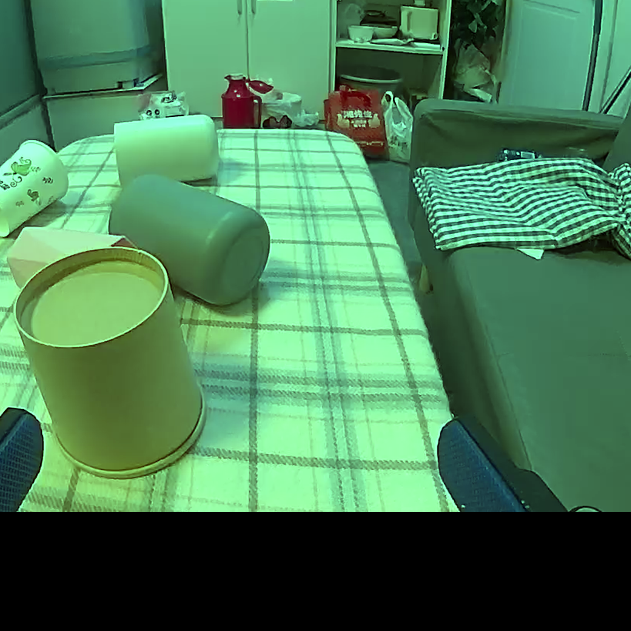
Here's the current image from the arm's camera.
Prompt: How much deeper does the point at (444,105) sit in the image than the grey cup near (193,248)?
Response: Roughly 76.1 cm

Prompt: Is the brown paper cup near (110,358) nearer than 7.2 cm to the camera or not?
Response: No

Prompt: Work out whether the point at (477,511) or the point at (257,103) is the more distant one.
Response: The point at (257,103)

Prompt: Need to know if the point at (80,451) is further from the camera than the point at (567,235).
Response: No

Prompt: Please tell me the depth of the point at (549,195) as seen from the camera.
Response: Roughly 87.2 cm

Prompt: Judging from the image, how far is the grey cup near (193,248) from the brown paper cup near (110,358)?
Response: Roughly 12.6 cm

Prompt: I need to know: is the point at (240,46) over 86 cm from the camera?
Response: Yes

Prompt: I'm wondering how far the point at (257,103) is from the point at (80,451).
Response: Roughly 159.2 cm

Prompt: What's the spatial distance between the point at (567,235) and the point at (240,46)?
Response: Roughly 151.5 cm

